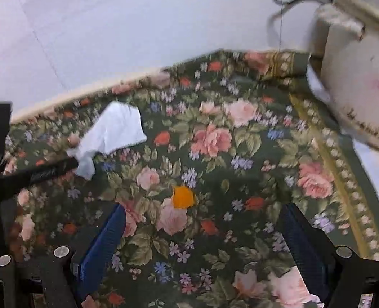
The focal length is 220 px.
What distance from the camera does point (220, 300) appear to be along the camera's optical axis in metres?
0.20

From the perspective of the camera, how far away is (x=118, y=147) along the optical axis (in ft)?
1.14

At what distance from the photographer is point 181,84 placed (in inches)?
15.76

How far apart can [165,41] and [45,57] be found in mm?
235

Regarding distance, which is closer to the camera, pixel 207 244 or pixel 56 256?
pixel 56 256

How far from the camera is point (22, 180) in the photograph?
0.19 m

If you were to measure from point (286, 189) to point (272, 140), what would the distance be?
0.08 metres

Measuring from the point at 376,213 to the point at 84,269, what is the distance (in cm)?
32.0

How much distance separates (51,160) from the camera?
1.193 feet

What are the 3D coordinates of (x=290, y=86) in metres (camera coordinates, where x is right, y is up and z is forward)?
(0.166, 0.112, 0.329)

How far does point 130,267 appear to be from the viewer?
237mm

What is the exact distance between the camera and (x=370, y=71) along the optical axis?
18.6 cm

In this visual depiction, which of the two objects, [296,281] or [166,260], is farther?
[166,260]

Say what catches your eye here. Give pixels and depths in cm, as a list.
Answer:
- white tiled wall [135,18]: 30.3 cm
- floral tablecloth [243,162]: 29.2 cm
- small orange scrap [183,197]: 28.0 cm

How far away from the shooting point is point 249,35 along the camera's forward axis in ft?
1.12

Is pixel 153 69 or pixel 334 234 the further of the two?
pixel 153 69

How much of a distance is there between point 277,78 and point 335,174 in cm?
18.2

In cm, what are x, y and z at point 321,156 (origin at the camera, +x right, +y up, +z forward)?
(18.7, -0.4, 27.5)
